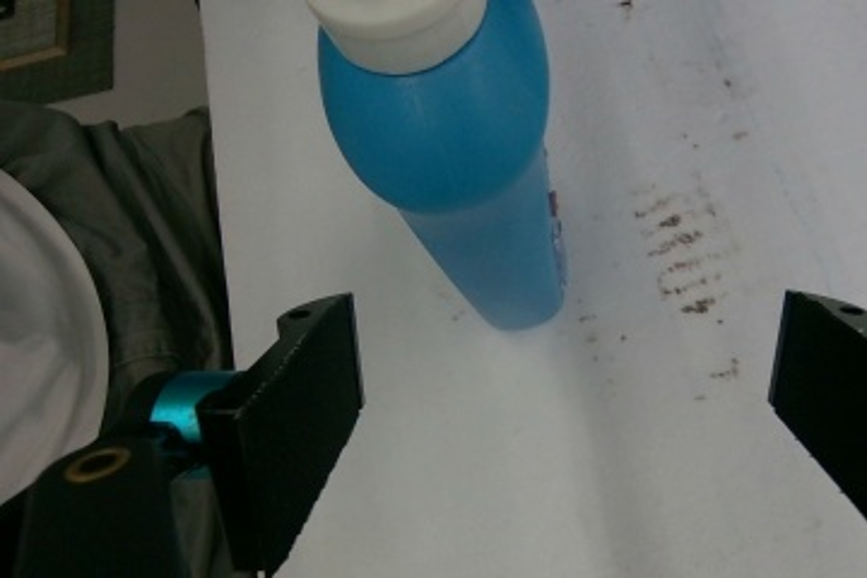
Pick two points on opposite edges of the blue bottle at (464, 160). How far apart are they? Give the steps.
Real size ≈ 4.0 cm
Edges: (356, 169), (543, 154)
Size in pixels = √((543 − 356)² + (169 − 154)²) = 188 px
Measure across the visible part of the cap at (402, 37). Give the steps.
Real size ≈ 2.4 cm
Edges: (331, 37), (470, 37)
Size in pixels = 470 − 331 = 139 px
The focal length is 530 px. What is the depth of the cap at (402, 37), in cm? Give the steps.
Distance from the camera = focal length × real size ÷ size in pixels = 530 × 2.4 ÷ 139 = 9.2 cm
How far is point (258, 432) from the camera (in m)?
0.07
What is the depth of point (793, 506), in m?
0.23
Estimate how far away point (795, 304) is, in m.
0.10
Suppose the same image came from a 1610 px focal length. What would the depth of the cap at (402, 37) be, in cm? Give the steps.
Distance from the camera = focal length × real size ÷ size in pixels = 1610 × 2.4 ÷ 139 = 27.8 cm
